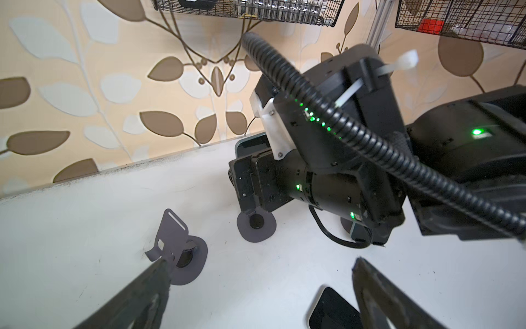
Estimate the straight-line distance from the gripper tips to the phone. Around 0.281 meters to the phone.
